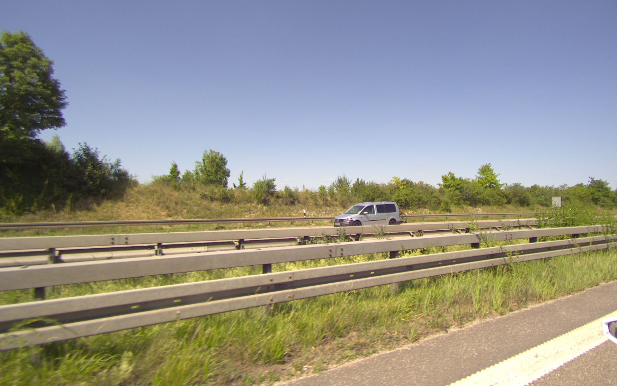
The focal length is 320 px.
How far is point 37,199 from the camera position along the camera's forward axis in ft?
68.9

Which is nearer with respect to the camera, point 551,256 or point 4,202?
point 551,256

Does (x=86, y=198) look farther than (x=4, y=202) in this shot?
Yes

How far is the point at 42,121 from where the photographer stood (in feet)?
69.4

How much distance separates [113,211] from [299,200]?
59.7 ft

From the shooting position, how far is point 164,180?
30690 mm

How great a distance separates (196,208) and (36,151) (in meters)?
12.1

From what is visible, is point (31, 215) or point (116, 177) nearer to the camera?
point (31, 215)

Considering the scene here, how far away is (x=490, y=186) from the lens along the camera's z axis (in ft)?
182

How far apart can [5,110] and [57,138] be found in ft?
74.7

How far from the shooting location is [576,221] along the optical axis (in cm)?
853

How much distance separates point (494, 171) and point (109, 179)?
58351mm

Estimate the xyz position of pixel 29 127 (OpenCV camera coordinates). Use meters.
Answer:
(-18.46, -4.26, 20.74)

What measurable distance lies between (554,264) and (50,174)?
2899cm

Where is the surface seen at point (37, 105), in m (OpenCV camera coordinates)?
(-18.55, -5.83, 21.49)

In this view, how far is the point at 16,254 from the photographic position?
439 cm

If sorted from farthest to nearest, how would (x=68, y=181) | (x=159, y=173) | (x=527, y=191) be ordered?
(x=527, y=191), (x=159, y=173), (x=68, y=181)

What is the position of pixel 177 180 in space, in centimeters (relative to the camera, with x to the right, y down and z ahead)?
(-1240, -132, 2941)

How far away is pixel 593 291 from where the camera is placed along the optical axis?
512cm

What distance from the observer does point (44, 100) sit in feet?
71.1

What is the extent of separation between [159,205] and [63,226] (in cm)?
686

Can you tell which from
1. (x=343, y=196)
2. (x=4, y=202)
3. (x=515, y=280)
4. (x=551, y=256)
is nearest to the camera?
(x=515, y=280)

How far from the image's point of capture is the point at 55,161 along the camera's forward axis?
2368 cm
